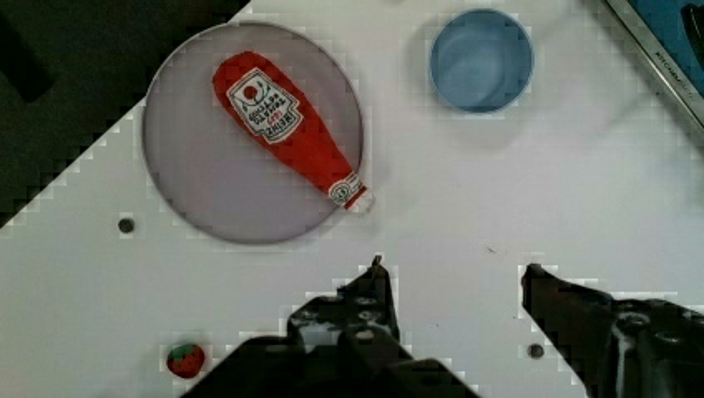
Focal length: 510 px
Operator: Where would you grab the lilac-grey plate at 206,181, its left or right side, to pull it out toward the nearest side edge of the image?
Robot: left
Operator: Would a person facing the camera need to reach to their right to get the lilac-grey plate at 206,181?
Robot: yes
